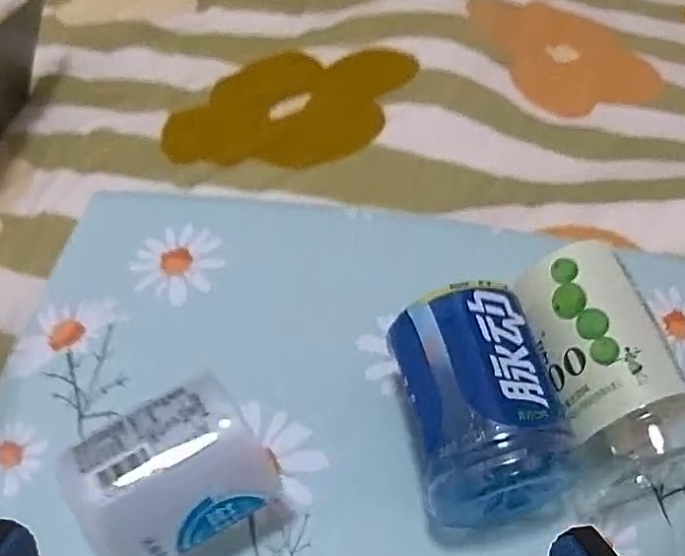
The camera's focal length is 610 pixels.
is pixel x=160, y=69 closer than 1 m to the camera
Yes

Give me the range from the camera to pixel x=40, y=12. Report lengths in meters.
0.710 m

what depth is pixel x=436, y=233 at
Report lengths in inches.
13.6 in

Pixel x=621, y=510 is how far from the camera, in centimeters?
24.5 cm

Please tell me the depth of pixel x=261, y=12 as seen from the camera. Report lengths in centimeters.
87.1 cm

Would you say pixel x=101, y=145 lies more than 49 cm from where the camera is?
Yes

